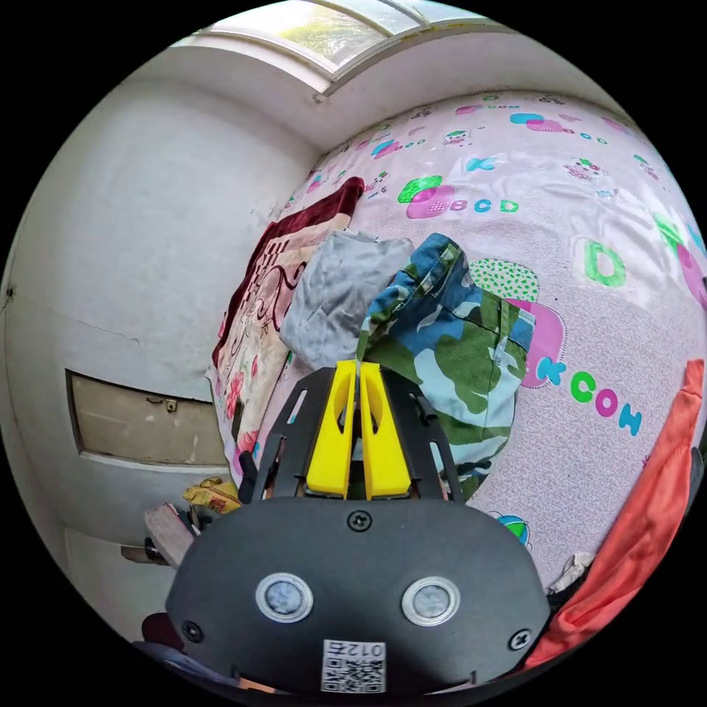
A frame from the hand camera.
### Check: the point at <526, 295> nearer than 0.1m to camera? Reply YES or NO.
NO.

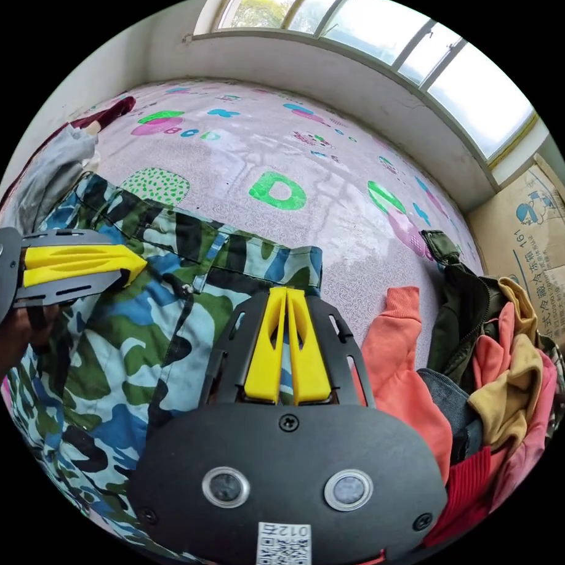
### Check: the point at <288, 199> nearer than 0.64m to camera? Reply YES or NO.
YES.

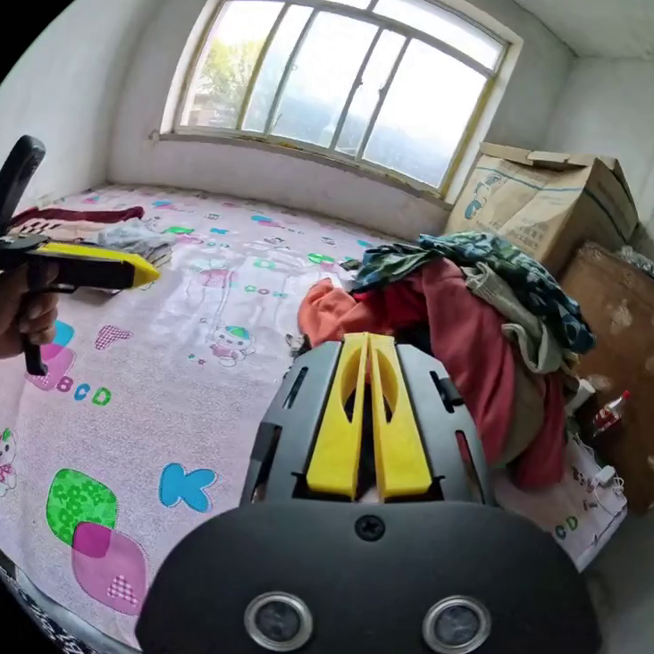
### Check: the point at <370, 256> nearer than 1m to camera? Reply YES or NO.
YES.

